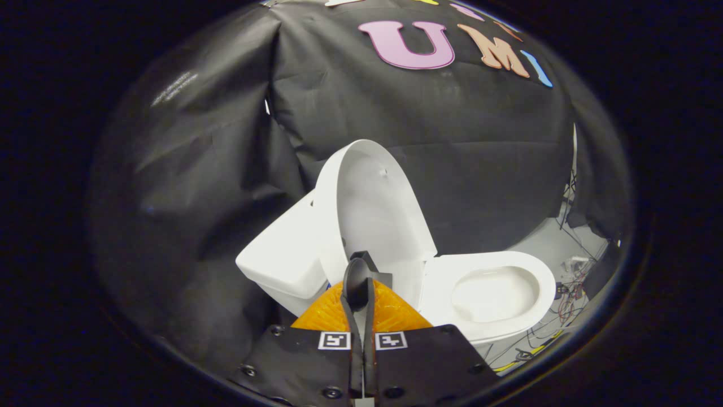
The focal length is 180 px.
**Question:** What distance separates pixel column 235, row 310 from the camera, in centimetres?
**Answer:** 27

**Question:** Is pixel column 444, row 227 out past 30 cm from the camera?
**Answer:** Yes

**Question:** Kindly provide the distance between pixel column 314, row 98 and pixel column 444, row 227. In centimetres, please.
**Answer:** 66

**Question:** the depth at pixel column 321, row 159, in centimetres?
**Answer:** 56

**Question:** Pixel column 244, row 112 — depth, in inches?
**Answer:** 14

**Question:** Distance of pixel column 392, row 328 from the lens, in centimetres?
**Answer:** 8

